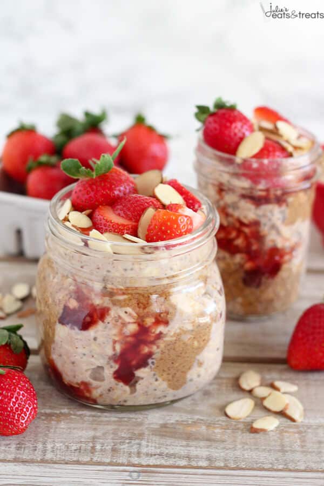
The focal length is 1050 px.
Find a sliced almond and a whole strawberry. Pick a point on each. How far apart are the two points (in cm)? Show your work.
Sliced almond: at (144, 222), depth ≈ 52.3 cm
Whole strawberry: at (98, 181), depth ≈ 54.2 cm
Offset in the image plane ≈ 3.2 cm
Depth offset = 54.2 − 52.3 = 1.9 cm
Straight-line distance = √(offset in the image plane² + depth offset²) = √(3.2² + 1.9²) = 3.7 cm
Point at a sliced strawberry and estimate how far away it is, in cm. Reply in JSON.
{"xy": [134, 206], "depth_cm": 53.2}
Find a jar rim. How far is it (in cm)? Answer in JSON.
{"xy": [146, 247], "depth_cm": 51.1}
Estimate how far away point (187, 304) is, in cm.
53.3
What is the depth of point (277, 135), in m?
0.618
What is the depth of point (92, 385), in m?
0.540
